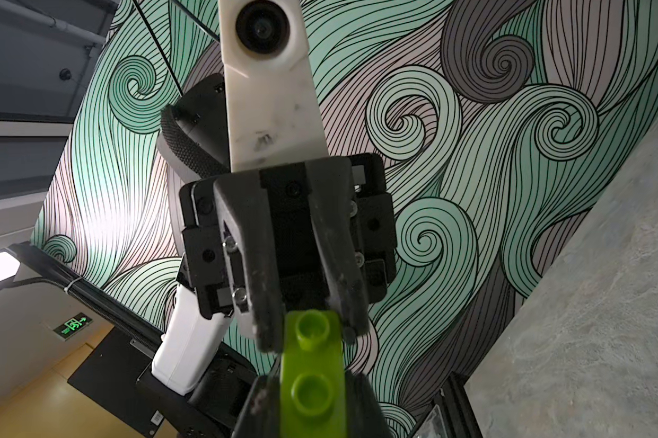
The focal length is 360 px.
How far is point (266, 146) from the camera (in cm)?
17.6
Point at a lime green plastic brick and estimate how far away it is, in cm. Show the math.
Location: (312, 407)
Edge pixels: (280, 409), (345, 410)
Apparent size = √((345 - 280)² + (410 - 409)²) = 65 px
Physical size ≈ 1.4 cm
Depth = focal length × physical size / apparent size = 360 × 1.4 / 65 = 7.8 cm
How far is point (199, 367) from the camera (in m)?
0.395
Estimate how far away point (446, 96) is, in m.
0.648
